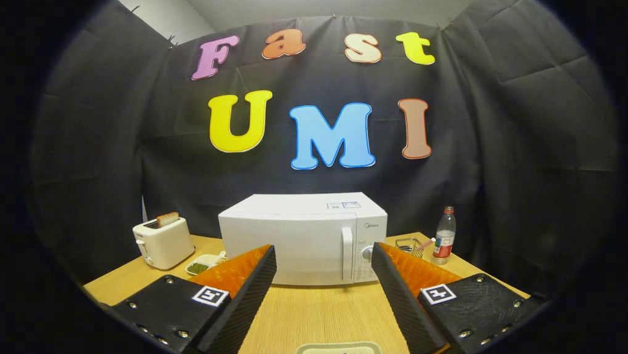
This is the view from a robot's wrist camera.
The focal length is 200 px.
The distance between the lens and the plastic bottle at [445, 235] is 460 millimeters.
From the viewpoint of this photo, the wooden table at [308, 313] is 347 millimeters away.
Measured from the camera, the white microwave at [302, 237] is 425 millimeters away.
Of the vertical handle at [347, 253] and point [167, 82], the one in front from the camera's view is the vertical handle at [347, 253].
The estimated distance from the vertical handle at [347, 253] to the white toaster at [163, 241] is 544 millimeters.
